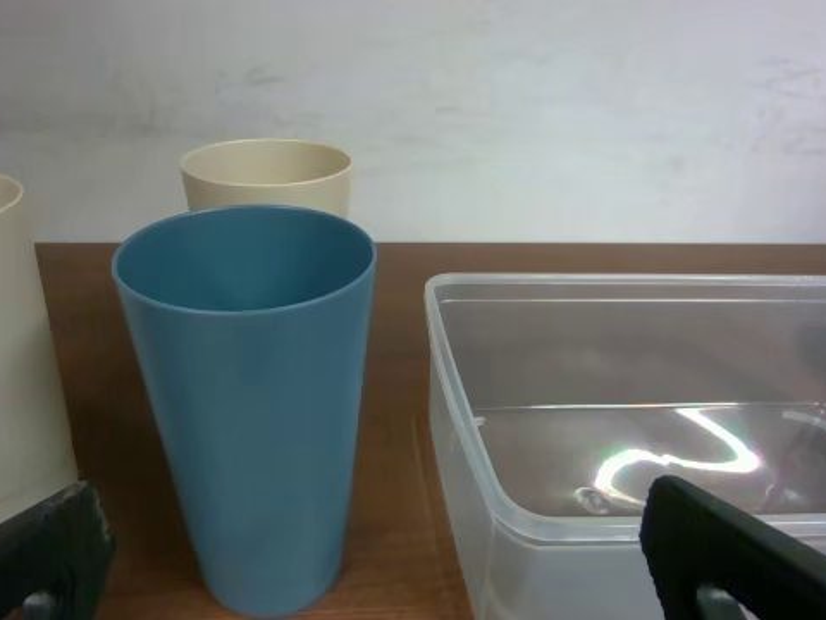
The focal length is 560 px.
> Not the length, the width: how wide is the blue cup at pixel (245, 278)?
About 2.9 inches.
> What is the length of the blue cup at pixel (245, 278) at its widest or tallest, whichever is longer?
About 6.9 inches.
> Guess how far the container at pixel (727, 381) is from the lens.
About 15.3 inches.
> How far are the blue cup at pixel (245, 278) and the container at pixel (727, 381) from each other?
About 13.3 inches.
